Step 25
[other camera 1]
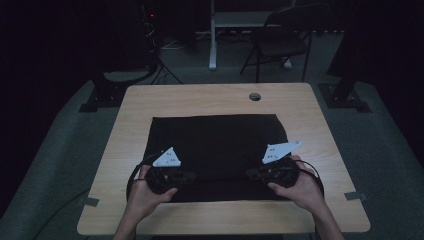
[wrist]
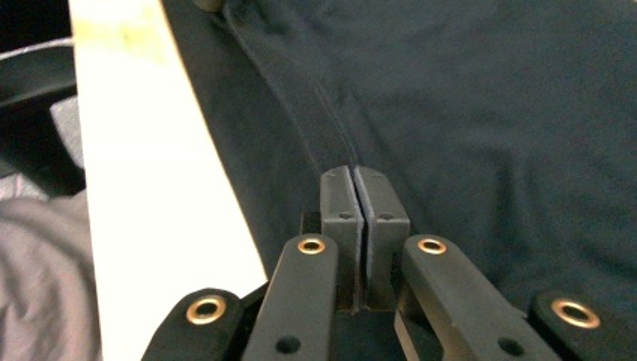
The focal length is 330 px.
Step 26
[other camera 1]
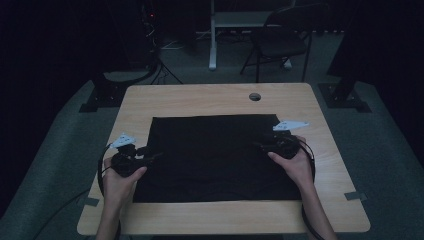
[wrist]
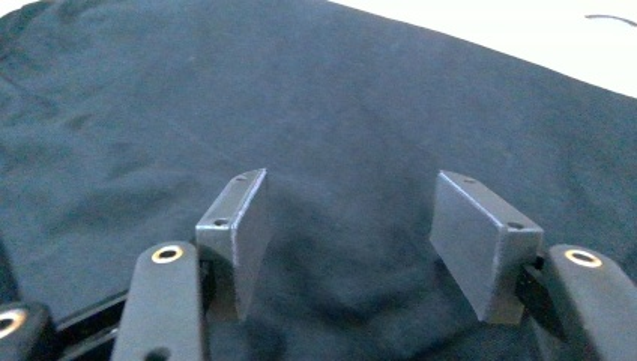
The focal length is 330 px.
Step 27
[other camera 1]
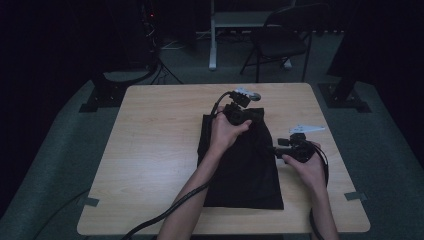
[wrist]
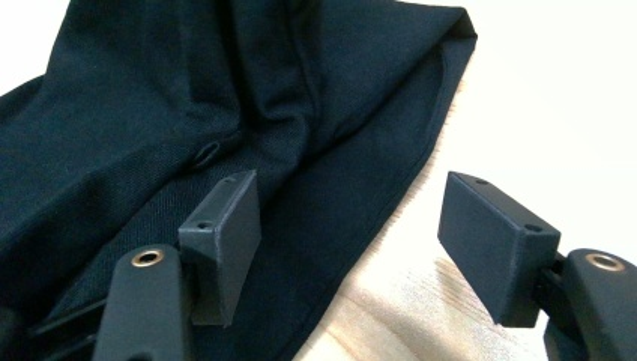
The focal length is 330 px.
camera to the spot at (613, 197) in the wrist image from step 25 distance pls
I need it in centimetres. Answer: 17.7 cm.
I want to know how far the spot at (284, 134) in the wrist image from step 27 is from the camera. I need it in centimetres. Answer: 14.3 cm.
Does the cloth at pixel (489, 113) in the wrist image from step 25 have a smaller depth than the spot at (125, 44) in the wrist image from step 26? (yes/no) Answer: Yes.
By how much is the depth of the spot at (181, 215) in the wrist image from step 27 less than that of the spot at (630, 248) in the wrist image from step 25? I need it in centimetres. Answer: 4.3 cm.
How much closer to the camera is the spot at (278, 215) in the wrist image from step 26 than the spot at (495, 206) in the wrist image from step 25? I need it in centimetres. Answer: 3.3 cm.
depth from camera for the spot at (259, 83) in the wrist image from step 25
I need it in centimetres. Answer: 24.0 cm.
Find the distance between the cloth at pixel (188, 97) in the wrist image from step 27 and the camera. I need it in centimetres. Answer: 16.2 cm.
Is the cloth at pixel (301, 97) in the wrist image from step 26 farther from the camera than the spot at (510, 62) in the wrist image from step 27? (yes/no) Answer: Yes.
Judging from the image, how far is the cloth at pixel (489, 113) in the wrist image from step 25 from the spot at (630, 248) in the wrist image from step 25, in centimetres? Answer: 10.2 cm.
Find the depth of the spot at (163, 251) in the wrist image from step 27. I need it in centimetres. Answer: 6.9 cm.
